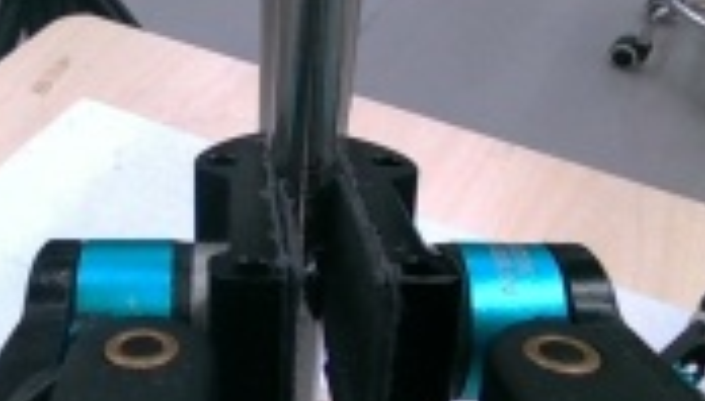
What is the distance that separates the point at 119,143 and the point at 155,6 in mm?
1411

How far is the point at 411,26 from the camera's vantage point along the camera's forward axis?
5.872ft

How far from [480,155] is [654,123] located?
118.4 centimetres

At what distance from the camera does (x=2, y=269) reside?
0.399 meters

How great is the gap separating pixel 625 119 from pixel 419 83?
0.358 m

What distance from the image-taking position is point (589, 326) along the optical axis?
7.8cm

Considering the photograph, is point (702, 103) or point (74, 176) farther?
point (702, 103)

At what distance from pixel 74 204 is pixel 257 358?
380mm

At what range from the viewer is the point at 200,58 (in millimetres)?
567

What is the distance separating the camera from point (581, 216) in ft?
1.575

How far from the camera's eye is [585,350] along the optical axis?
7.4cm

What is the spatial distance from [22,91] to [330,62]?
0.483 m

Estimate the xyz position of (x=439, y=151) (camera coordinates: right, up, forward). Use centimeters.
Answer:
(4.7, 2.8, 51.3)

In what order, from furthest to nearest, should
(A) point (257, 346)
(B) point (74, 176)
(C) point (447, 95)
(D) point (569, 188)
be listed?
(C) point (447, 95) → (D) point (569, 188) → (B) point (74, 176) → (A) point (257, 346)

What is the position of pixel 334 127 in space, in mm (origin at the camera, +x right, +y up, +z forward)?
(-2, 8, 98)

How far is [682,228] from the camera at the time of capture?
48.0cm

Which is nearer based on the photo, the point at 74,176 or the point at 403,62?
the point at 74,176

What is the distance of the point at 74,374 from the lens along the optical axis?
0.210 ft

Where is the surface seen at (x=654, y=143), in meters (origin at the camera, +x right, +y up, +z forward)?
(0.495, 0.097, 1.566)

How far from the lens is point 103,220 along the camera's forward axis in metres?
0.430

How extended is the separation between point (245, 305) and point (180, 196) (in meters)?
0.378

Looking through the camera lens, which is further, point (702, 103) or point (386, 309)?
point (702, 103)

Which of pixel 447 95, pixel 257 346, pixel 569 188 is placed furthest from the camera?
pixel 447 95
